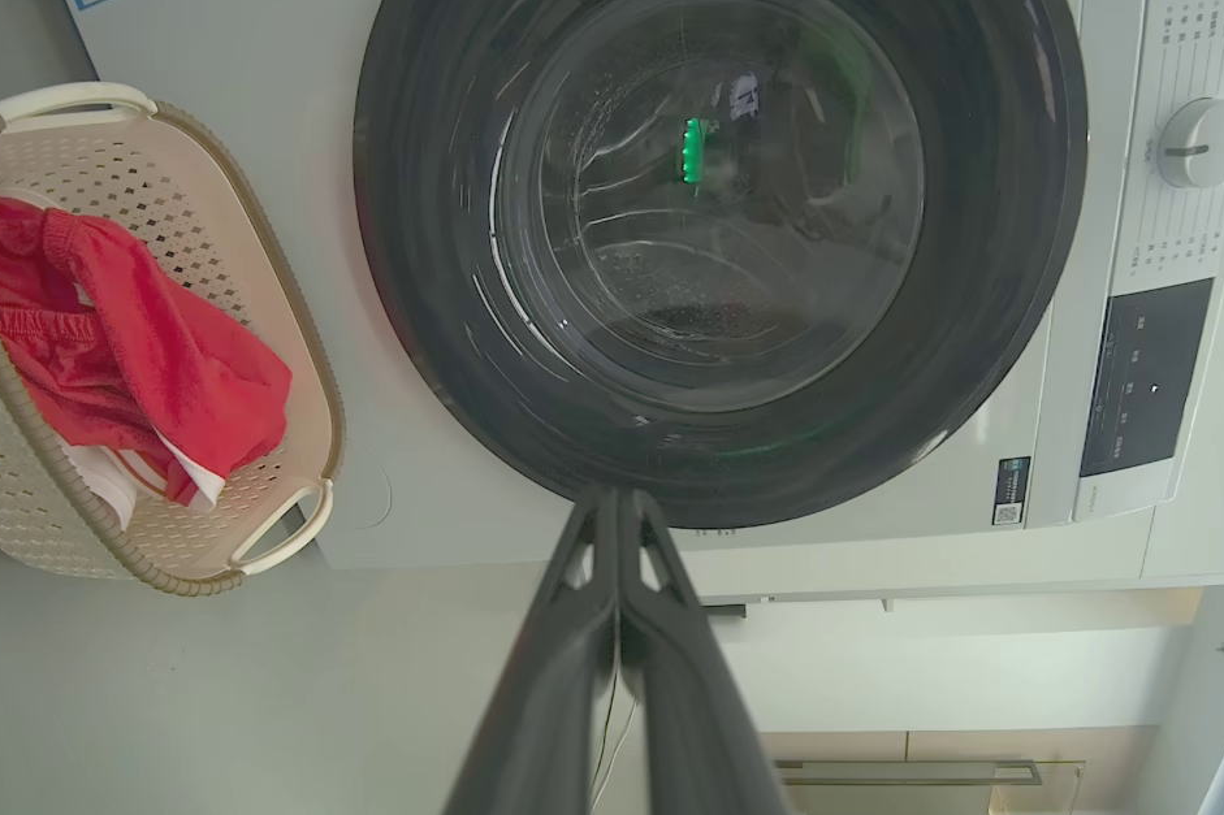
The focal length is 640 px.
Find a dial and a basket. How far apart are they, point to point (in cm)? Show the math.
Dial: at (1206, 142), depth ≈ 39.8 cm
Basket: at (125, 161), depth ≈ 39.6 cm
Gap in the image plane ≈ 70.4 cm
Depth gap = 39.8 - 39.6 = 0.2 cm
Total distance = sqrt(gap in the image plane^2 + depth gap^2) = sqrt(70.4^2 + 0.2^2) = 70.4 cm
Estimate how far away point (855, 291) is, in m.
0.479
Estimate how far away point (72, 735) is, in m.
0.393
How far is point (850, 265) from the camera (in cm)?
47.9
